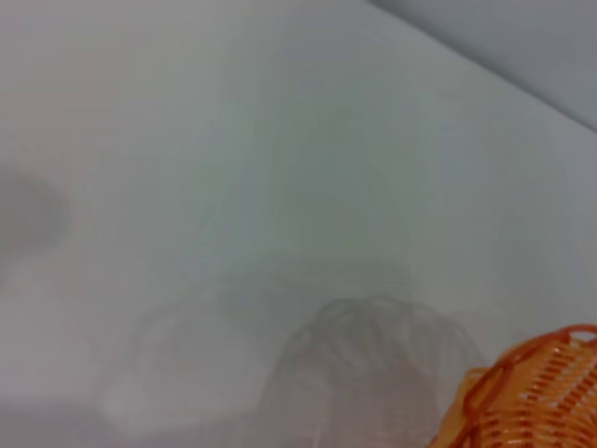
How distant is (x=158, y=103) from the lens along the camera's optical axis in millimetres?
258

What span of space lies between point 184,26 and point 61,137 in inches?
3.59

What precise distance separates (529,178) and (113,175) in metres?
0.33

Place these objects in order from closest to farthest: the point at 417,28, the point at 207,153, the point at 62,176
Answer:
the point at 62,176 → the point at 207,153 → the point at 417,28

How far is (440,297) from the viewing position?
1.108ft

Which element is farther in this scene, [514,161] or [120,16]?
[514,161]

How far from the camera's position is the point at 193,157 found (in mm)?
262

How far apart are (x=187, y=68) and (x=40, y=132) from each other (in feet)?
0.26

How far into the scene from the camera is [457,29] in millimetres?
423

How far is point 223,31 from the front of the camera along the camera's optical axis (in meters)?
0.29

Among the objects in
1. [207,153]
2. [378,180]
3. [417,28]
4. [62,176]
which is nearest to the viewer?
[62,176]

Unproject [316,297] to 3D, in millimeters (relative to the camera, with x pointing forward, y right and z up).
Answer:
(281, 12, -35)

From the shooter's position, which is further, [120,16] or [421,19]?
[421,19]

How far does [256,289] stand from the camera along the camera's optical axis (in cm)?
26.1

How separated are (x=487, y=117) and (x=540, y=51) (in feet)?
0.23

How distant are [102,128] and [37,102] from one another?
26mm

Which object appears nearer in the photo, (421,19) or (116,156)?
(116,156)

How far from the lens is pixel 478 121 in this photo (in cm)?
42.2

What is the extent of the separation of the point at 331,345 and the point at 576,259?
0.886 feet

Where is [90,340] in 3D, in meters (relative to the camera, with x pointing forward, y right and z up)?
(0.210, -0.074, -0.042)

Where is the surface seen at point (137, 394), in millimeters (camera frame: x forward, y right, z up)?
(215, -58, -63)

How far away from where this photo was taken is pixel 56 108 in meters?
0.23

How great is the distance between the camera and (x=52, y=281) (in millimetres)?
208
